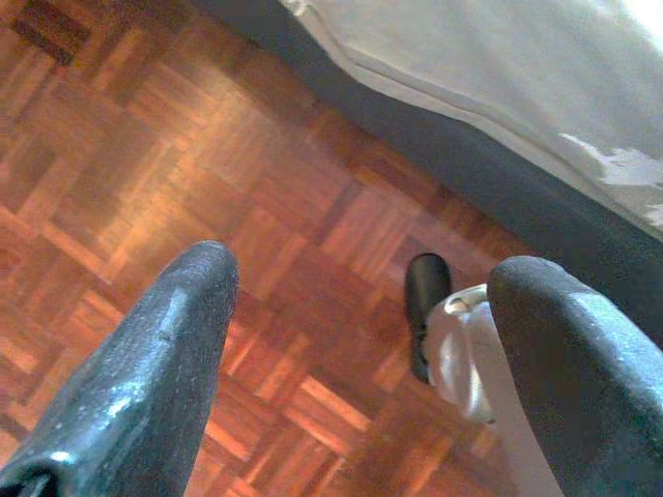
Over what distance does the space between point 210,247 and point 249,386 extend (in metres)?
0.653

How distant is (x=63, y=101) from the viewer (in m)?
0.719

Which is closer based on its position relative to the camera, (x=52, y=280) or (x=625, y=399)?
(x=625, y=399)

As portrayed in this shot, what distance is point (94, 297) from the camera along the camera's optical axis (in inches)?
27.94

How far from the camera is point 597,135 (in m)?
0.340

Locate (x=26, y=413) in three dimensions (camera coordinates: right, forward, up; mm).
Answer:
(-521, 715, -286)

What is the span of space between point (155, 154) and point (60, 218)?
202 mm

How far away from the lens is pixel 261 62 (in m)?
0.691

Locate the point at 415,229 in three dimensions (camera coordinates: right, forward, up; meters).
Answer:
(0.138, 0.674, 0.030)

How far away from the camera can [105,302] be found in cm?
70.8

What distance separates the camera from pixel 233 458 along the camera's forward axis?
697 mm

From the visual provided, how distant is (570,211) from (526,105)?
15.1cm

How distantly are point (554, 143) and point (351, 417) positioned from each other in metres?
0.514

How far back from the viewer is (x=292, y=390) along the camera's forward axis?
0.690 m

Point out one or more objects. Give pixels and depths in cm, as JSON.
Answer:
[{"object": "wooden floor", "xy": [156, 156], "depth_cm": 70.4}]

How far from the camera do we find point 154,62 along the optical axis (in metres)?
0.706

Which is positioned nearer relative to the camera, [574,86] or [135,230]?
[574,86]
